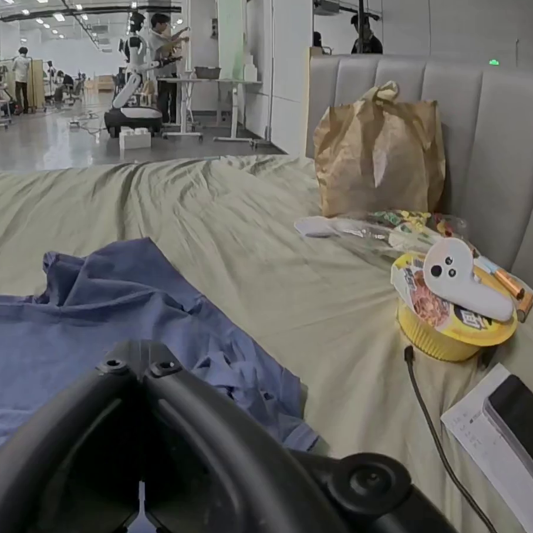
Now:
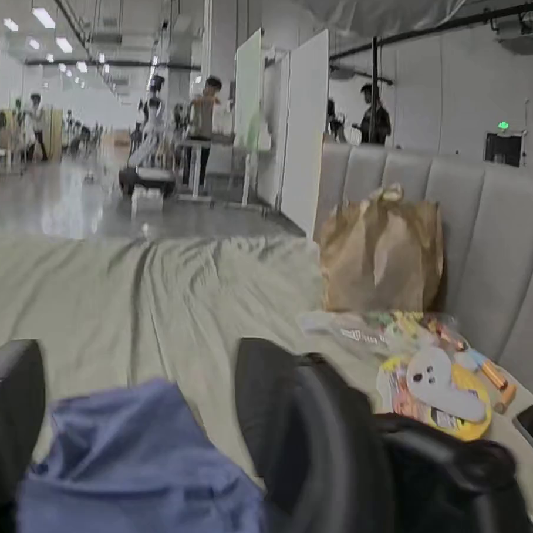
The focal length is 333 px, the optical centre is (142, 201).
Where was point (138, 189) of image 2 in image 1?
[125, 129]
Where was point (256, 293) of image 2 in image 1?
[250, 203]
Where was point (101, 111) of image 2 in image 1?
[82, 60]
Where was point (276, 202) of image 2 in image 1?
[266, 134]
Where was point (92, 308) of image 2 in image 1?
[76, 227]
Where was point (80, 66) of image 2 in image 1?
[57, 16]
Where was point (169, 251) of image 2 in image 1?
[156, 171]
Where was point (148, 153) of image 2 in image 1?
[133, 93]
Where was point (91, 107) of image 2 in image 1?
[72, 57]
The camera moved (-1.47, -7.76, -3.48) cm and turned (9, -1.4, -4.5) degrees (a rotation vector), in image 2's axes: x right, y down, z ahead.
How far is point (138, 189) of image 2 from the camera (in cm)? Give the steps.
In image 1: (125, 129)
Lens distortion: small
Corrected for the turn = (125, 129) rotated by (-9, 1.4, 4.5) degrees = (137, 182)
Shift in y = 182 − 189 = -7 px, too small to triangulate
Depth by eye ≈ 379.7 cm
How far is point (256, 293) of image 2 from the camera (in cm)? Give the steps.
In image 1: (250, 203)
Lens distortion: too large to triangulate
Depth by eye ≈ 71.1 cm
